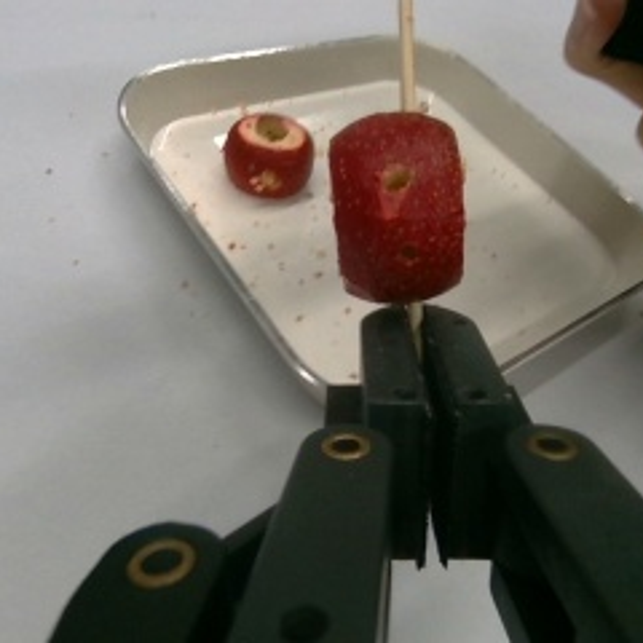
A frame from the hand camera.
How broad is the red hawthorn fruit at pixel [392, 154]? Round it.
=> Looks like 2 centimetres.
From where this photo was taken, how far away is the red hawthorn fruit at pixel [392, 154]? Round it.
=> Approximately 8 centimetres.
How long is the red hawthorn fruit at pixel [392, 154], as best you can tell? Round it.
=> It measures roughly 3 centimetres.
